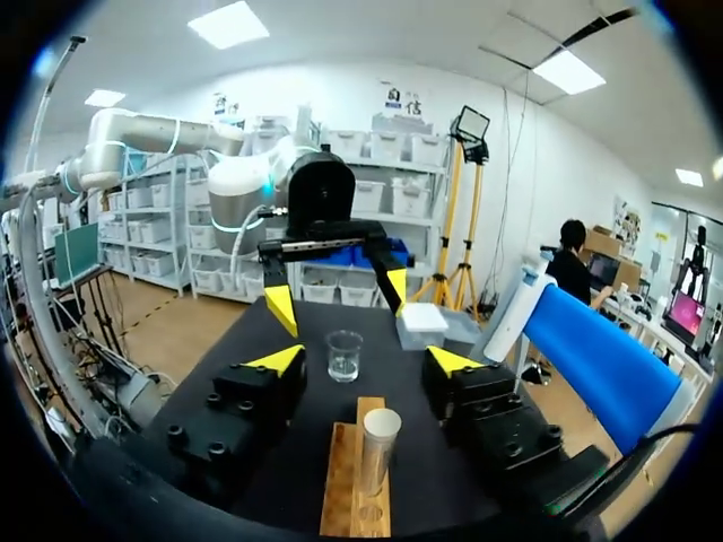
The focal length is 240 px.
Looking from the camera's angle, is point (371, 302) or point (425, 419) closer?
point (425, 419)

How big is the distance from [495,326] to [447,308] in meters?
0.384

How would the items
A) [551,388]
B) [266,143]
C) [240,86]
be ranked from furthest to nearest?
[240,86] → [266,143] → [551,388]

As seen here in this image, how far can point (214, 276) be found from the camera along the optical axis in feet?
6.267

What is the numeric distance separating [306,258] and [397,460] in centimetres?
30.6

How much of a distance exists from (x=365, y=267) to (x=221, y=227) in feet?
5.036

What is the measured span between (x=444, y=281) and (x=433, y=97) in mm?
1856

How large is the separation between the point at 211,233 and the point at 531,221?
3377 millimetres

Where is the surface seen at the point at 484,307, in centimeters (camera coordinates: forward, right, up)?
(241.1, 131.5, -48.4)

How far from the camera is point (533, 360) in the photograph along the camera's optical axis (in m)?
1.488

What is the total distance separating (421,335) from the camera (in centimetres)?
52.1

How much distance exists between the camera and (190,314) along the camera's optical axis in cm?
176.3

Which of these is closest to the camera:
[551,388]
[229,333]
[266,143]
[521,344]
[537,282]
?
[537,282]

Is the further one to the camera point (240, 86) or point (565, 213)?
point (565, 213)

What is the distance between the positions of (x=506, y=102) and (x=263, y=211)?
9.669 feet

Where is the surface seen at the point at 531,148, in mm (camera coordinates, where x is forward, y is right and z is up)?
(2018, 1900, 1335)

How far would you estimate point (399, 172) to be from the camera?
2050mm

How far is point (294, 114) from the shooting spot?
203.0 centimetres

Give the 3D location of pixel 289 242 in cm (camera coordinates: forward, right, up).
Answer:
(23.1, -7.7, 2.2)

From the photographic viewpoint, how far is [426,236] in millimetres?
2336

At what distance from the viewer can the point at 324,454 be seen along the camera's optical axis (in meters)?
0.256

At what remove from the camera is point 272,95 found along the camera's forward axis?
1953 millimetres

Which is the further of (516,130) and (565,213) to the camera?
(565,213)
